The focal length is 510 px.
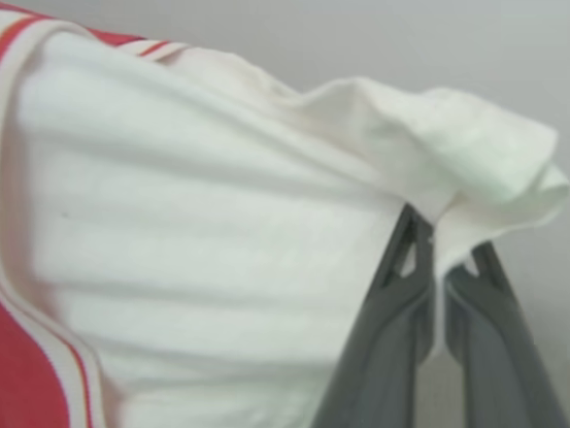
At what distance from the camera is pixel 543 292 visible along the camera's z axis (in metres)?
0.53

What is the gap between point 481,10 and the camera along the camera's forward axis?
357 mm

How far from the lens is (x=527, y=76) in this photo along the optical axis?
37.7cm

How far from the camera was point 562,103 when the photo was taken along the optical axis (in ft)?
1.25

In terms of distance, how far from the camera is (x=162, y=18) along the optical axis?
0.45m

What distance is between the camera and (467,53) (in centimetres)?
38.1

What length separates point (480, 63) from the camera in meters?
0.38
